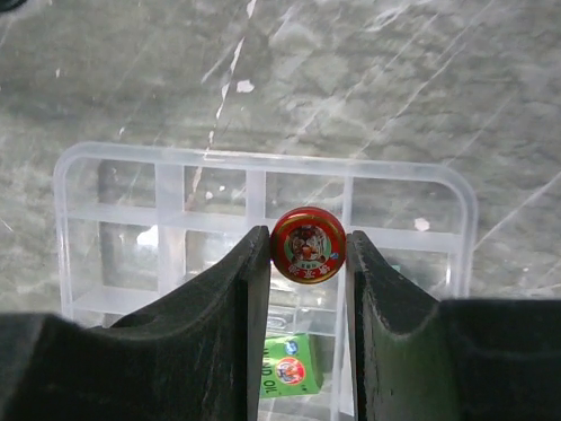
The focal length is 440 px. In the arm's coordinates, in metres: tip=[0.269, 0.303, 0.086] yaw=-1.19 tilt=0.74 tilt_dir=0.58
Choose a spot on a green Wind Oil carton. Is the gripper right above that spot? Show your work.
Green Wind Oil carton: at (291, 374)
Going straight down, the gripper lands at: (319, 234)
Gap right in the picture ≈ -0.026 m
Gap up in the picture ≈ -0.089 m
Picture right, in the arm's axes = (cos(yaw), sin(yaw)) = (cos(-1.19), sin(-1.19)) = (0.372, -0.928)
Picture up, in the arm's axes = (-sin(yaw), cos(yaw)) = (0.928, 0.372)
Move = gap right * picture right + gap up * picture up = -0.026 * (0.372, -0.928) + (-0.089) * (0.928, 0.372) = (-0.092, -0.009) m
Goal = tip + move = (0.269, 0.303) + (-0.092, -0.009) = (0.177, 0.294) m
Distance to move = sqrt((-0.092)^2 + (-0.009)^2) = 0.092 m
Lined up (within 0.02 m)? 0.092 >= 0.02, so no
